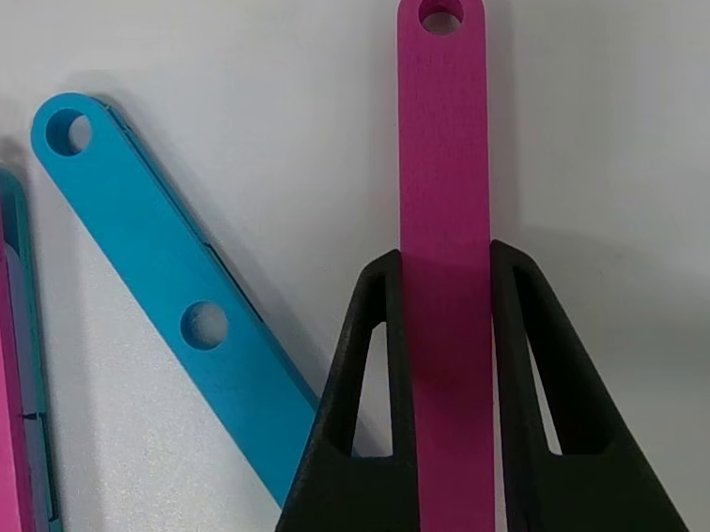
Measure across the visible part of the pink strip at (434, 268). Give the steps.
Real size ≈ 1.7 cm
Edge pixels: (401, 269), (490, 267)
Apparent size = √((490 − 401)² + (269 − 267)²) = 89 px
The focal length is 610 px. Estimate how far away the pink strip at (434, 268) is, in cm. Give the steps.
Distance = focal length × real size / apparent size = 610 × 1.7 / 89 = 11.7 cm
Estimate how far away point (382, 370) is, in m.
0.13
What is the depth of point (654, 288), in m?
0.13
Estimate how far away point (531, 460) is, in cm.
8.1
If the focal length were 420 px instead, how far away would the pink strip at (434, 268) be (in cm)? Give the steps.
Distance = focal length × real size / apparent size = 420 × 1.7 / 89 = 8.0 cm
